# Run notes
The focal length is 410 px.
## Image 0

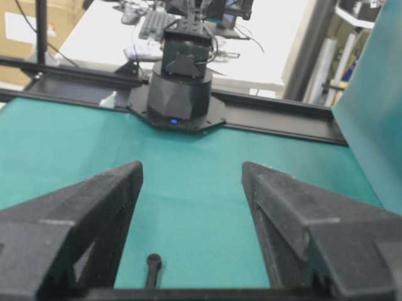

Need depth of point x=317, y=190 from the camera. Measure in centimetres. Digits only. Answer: 11.3
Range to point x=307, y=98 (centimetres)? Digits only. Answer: 319.9
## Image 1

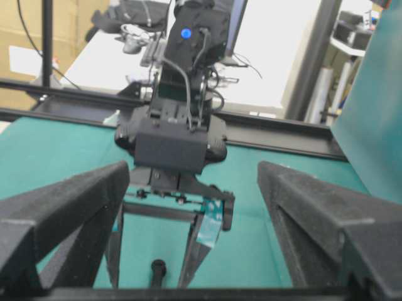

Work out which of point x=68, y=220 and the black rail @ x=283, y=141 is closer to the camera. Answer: point x=68, y=220
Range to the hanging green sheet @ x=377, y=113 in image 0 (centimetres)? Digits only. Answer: 78.2
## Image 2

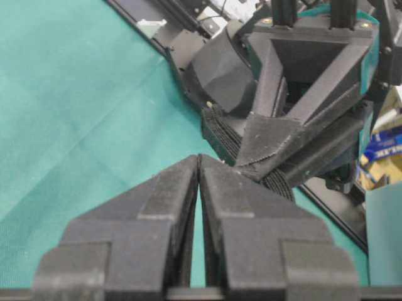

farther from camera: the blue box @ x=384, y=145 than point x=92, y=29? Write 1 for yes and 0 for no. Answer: 1
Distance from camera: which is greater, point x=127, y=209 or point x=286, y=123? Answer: point x=286, y=123
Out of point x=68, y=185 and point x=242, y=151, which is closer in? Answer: point x=242, y=151
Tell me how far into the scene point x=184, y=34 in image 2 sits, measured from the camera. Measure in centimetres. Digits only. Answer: 64.4
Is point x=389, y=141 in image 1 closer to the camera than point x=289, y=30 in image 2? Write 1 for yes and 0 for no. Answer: 0
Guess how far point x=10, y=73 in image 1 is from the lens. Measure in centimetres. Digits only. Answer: 246.4
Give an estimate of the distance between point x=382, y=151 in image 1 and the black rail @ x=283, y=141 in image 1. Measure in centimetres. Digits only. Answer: 22.4
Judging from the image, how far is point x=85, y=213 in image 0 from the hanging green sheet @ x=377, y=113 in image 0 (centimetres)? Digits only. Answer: 78.9
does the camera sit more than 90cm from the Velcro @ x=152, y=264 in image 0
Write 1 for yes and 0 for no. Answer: 0
